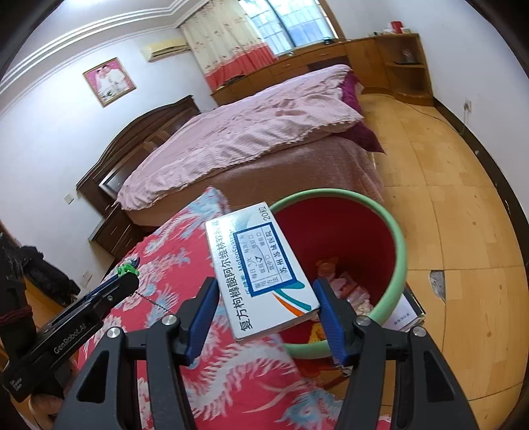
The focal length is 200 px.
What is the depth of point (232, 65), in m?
2.438
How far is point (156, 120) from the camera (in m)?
2.070
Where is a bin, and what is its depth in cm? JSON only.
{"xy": [324, 223], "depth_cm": 34.0}
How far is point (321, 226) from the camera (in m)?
0.348
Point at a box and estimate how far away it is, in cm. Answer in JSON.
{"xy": [267, 293], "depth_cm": 10.7}
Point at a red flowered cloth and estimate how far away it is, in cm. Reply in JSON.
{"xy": [248, 385], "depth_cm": 14.5}
